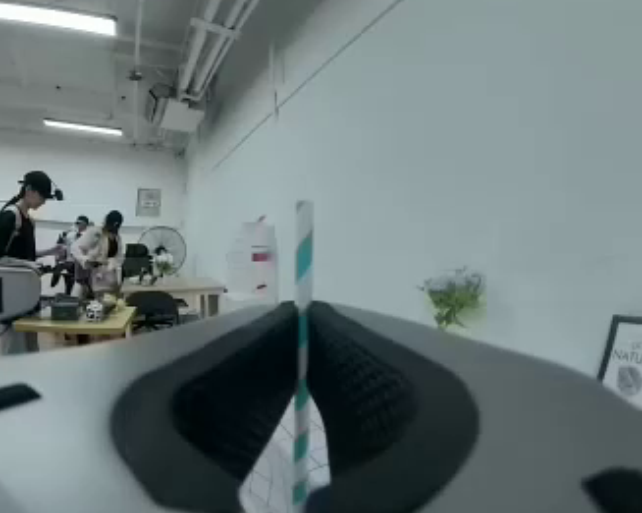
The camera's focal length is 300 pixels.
Give the 3D distance separating the point at x=474, y=99 and the point at x=493, y=256. A rough figure will do. Answer: 0.5 m
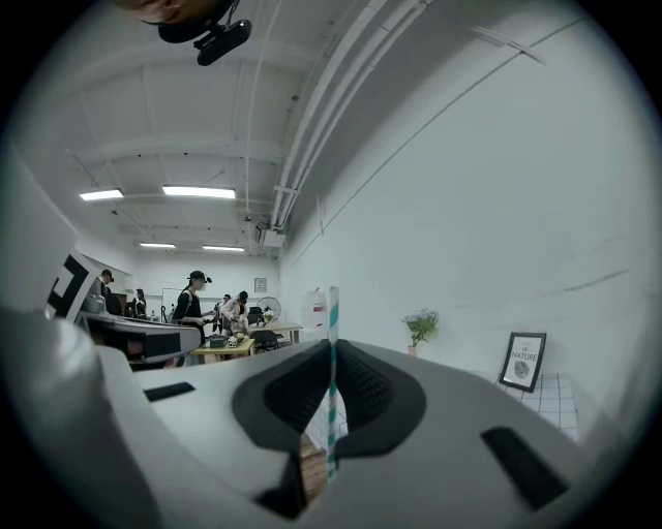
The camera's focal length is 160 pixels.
Give the 3D distance separating the point at x=243, y=279 and the point at x=277, y=287. A rough figure will do. Answer: 1.3 m
